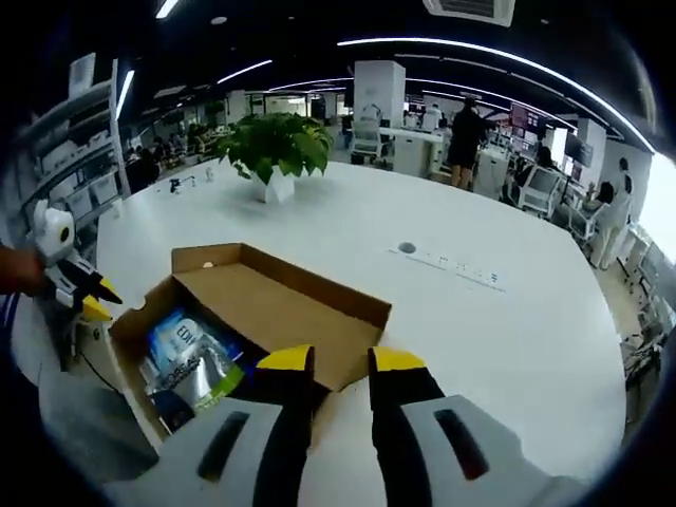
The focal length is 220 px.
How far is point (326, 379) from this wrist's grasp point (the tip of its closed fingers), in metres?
0.08

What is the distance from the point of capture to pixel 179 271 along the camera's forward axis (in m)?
0.29

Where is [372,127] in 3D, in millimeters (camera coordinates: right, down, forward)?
(496, -1818, 2924)

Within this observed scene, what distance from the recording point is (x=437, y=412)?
0.05 meters

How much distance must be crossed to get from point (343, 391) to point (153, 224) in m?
0.84

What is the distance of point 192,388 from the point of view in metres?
0.16

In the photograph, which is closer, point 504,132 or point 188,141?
point 504,132

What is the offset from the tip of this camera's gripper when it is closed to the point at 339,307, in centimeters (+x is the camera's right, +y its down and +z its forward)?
(-1.0, 3.1, 19.6)

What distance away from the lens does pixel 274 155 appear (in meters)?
0.56

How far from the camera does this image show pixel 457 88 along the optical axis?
160.67 inches

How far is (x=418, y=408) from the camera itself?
0.05 metres

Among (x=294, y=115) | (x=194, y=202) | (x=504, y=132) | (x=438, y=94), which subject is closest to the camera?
(x=294, y=115)

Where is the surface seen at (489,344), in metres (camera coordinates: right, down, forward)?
(0.239, 0.151, 0.270)

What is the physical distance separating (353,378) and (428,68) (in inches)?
263.15

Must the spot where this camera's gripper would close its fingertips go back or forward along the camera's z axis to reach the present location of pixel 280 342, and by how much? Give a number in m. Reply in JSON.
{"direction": "forward", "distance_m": 0.084}

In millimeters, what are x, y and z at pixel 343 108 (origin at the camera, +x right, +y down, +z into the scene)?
(130, -3750, 5047)

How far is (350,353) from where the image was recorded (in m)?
0.23

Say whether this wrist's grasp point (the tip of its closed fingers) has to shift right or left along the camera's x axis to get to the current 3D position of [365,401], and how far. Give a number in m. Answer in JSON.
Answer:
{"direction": "right", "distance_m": 0.022}

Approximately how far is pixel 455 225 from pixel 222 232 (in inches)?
25.84

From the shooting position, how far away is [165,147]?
432.3 centimetres

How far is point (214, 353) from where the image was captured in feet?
0.67

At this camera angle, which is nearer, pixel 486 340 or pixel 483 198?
pixel 486 340

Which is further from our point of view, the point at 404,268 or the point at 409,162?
the point at 409,162

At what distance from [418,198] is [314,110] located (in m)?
6.01

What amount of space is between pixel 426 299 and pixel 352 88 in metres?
6.10

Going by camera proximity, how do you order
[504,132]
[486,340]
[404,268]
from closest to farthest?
1. [486,340]
2. [404,268]
3. [504,132]

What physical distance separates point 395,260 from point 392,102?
17.673 ft
